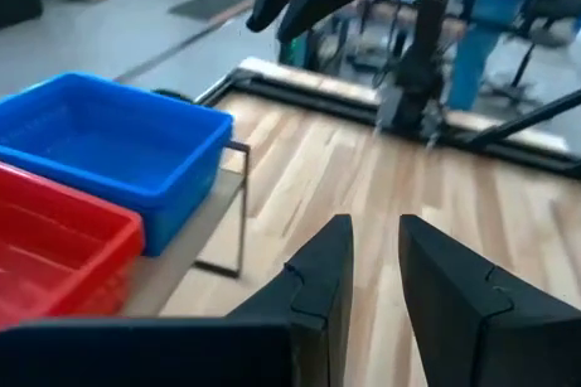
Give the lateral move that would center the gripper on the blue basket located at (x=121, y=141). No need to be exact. Left by 22 cm.
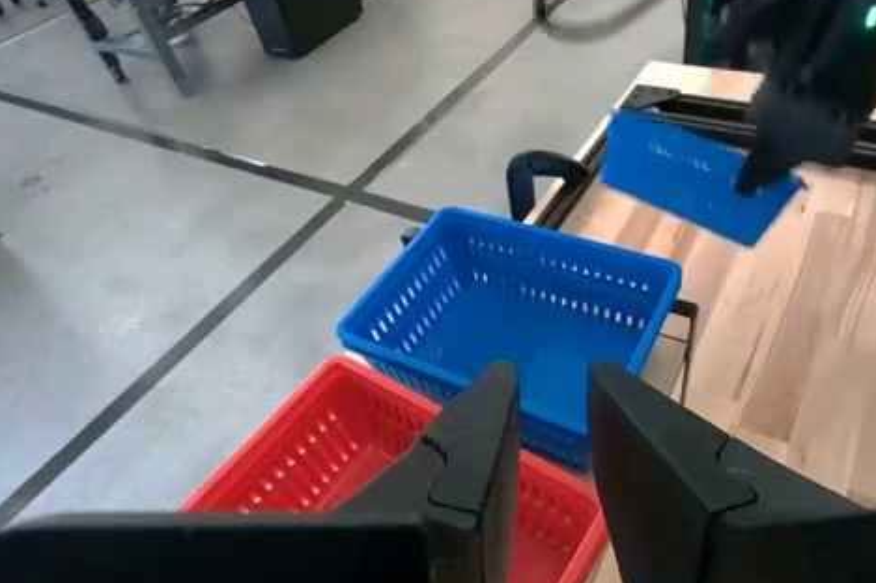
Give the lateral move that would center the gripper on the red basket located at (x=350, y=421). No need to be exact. Left by 9 cm.
